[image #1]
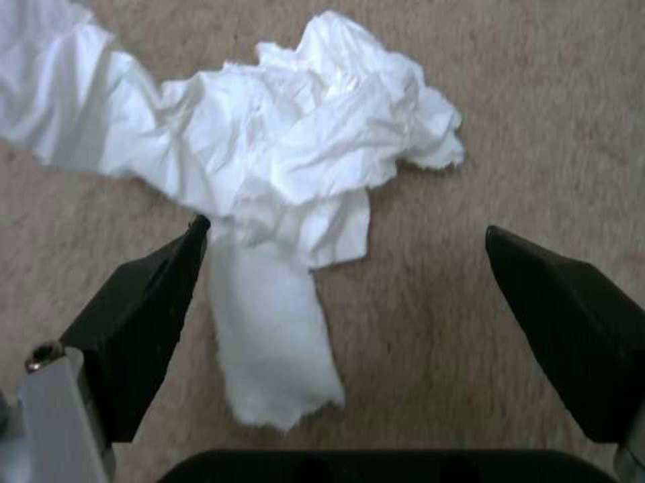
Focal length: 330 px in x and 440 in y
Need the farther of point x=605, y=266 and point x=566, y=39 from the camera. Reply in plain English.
Comparing how far point x=605, y=266 and point x=566, y=39 are from the camera, the farther is point x=566, y=39.

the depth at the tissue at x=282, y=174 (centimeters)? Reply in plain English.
The estimated depth of the tissue at x=282, y=174 from the camera is 12.4 cm.

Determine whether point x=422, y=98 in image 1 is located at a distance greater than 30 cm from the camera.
no

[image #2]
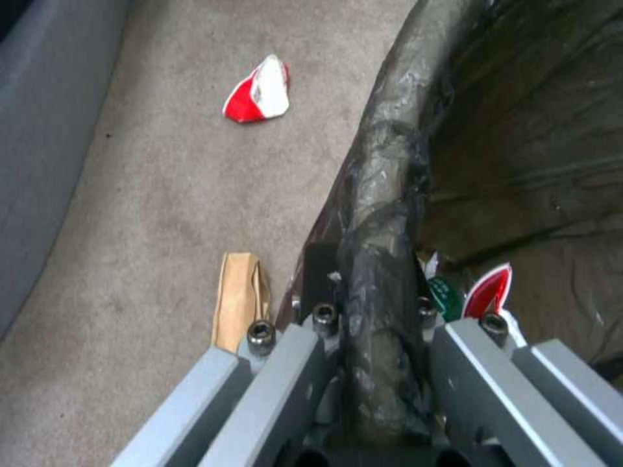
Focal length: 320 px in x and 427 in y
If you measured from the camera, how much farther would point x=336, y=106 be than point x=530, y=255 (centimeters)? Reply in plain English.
Along the depth axis, point x=336, y=106 lies beyond point x=530, y=255 by 40.6 cm.

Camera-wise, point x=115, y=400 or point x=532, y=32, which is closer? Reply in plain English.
The nearer to the camera, of point x=115, y=400 and point x=532, y=32, is point x=532, y=32.

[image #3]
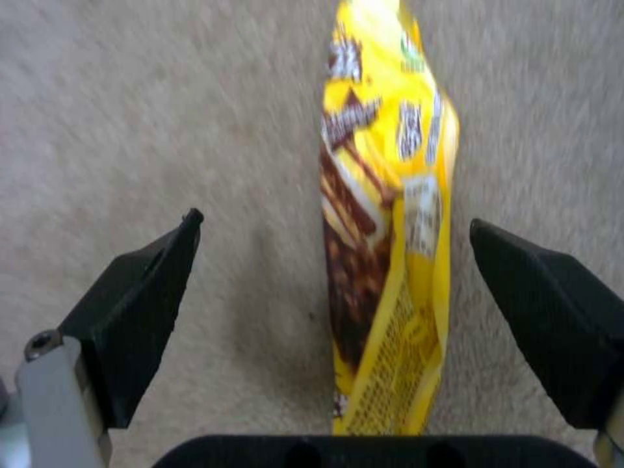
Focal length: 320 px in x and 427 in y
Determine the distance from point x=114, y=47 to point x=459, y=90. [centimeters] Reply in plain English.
As the crow flies, point x=114, y=47 to point x=459, y=90 is 19.4 cm.

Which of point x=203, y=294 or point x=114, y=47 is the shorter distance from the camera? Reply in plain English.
Looking at point x=203, y=294 and point x=114, y=47, what sits nearer the lens is point x=203, y=294.

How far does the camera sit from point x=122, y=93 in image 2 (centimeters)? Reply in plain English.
Looking through the camera, point x=122, y=93 in image 2 is about 71.0 cm away.

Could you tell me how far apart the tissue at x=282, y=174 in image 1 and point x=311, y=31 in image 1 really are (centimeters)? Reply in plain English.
The distance of the tissue at x=282, y=174 in image 1 from point x=311, y=31 in image 1 is about 5.3 cm.

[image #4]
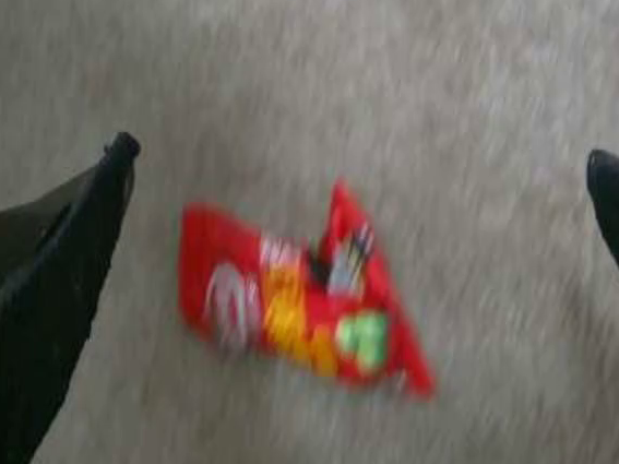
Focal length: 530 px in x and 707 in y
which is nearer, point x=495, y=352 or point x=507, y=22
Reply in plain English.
Point x=495, y=352 and point x=507, y=22 differ in depth, and the closer of them is point x=495, y=352.

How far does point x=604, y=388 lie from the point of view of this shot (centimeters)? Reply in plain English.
Point x=604, y=388 has a depth from the camera of 14.2 cm.

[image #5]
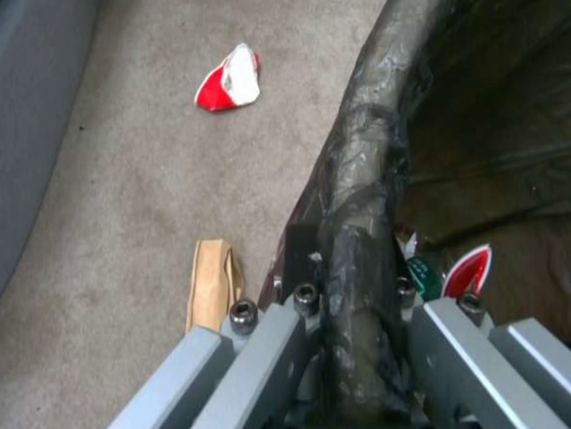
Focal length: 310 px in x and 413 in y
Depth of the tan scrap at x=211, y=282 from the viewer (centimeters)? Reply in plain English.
By my estimate, the tan scrap at x=211, y=282 is 47.2 cm from the camera.

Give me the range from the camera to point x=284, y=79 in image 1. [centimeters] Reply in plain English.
Point x=284, y=79 in image 1 appears at a camera distance of 13.7 cm.

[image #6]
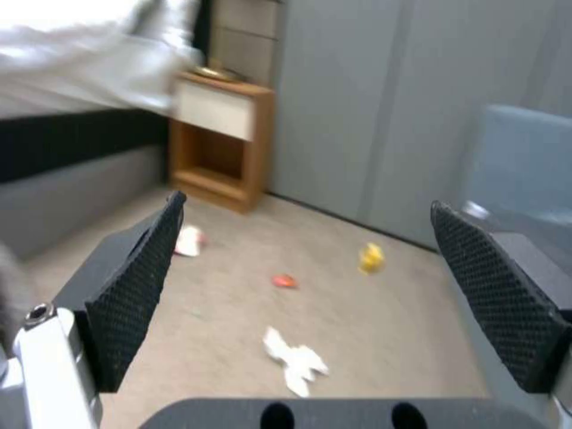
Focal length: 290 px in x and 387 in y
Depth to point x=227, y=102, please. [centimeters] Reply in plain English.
The range from the camera to point x=227, y=102 is 125.8 cm.

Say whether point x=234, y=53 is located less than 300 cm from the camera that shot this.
yes

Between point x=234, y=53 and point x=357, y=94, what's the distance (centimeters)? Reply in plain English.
Straight-line distance, point x=234, y=53 to point x=357, y=94: 66.6 cm.

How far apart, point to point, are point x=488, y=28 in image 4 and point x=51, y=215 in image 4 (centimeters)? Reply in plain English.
Taking depth into account, point x=488, y=28 in image 4 and point x=51, y=215 in image 4 are 14.0 cm apart.

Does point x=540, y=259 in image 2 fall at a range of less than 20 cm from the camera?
no

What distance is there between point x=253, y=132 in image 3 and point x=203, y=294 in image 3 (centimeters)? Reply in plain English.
Going straight from point x=253, y=132 in image 3 to point x=203, y=294 in image 3 covers 6.5 cm.

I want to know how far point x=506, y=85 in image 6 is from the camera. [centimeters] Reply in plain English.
In camera coordinates, point x=506, y=85 in image 6 has a depth of 122.9 cm.

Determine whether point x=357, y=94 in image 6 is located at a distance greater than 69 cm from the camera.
yes

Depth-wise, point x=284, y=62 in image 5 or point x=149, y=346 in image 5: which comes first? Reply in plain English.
In the depth comparison of point x=284, y=62 in image 5 and point x=149, y=346 in image 5, the closer one is point x=149, y=346 in image 5.

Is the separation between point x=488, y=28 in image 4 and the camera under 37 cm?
yes

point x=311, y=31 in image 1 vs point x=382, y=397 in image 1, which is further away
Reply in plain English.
Comparing point x=311, y=31 in image 1 with point x=382, y=397 in image 1, the object at greater depth is point x=311, y=31 in image 1.

